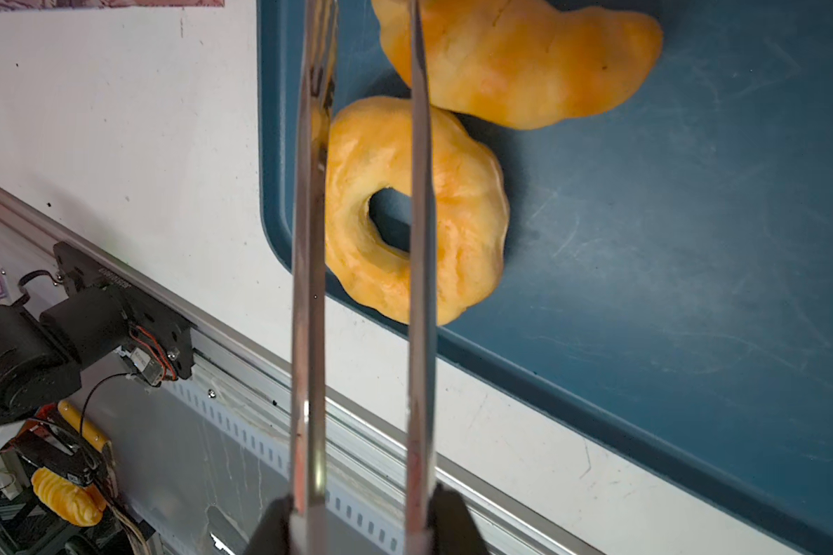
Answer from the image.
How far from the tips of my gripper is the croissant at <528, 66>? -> That's about 13.5 centimeters.
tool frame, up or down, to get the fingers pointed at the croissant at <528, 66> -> Go up.
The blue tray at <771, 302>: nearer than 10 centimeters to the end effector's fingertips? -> no
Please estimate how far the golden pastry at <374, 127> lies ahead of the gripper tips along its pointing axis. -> About 14.5 centimeters.
